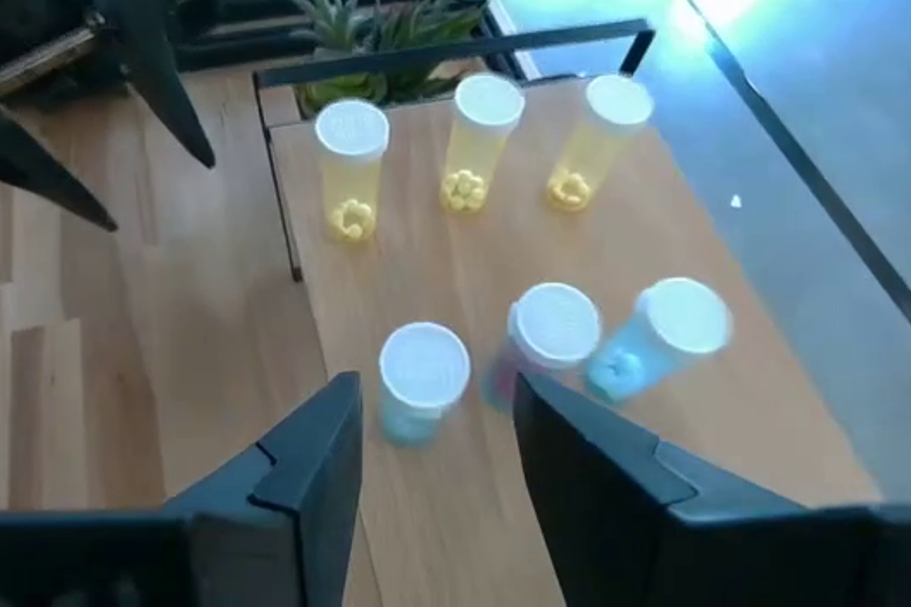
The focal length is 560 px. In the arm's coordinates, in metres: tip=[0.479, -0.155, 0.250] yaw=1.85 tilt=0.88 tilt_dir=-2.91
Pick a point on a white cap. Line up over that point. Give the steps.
White cap: pixel (552, 312)
Spot straight below the gripper: (406, 495)
Error right in the image ~ 0.040 m
Error up in the image ~ 0.043 m
Image right, in the arm's axes = (cos(yaw), sin(yaw)) = (cos(1.85), sin(1.85)) = (-0.276, 0.961)
Image up, in the arm's axes = (-sin(yaw), cos(yaw)) = (-0.961, -0.276)
Move = error right * image right + error up * image up = 0.040 * (-0.276, 0.961) + 0.043 * (-0.961, -0.276) = (-0.052, 0.027) m
Goal = tip + move = (0.479, -0.155) + (-0.052, 0.027) = (0.427, -0.128) m
Length of the move = sqrt((-0.052)**2 + 0.027**2) = 0.059 m
Already lined up (within 0.02 m)? 0.059 >= 0.02, so no
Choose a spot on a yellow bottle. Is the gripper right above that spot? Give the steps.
Yellow bottle: pixel (618, 99)
Spot straight below the gripper: (406, 495)
Error right in the image ~ 0.077 m
Error up in the image ~ 0.135 m
Image right, in the arm's axes = (cos(yaw), sin(yaw)) = (cos(1.85), sin(1.85)) = (-0.276, 0.961)
Image up, in the arm's axes = (-sin(yaw), cos(yaw)) = (-0.961, -0.276)
Move = error right * image right + error up * image up = 0.077 * (-0.276, 0.961) + 0.135 * (-0.961, -0.276) = (-0.151, 0.037) m
Goal = tip + move = (0.479, -0.155) + (-0.151, 0.037) = (0.328, -0.118) m
Length of the move = sqrt((-0.151)**2 + 0.037**2) = 0.155 m
Lined up (within 0.02 m)? 0.155 >= 0.02, so no
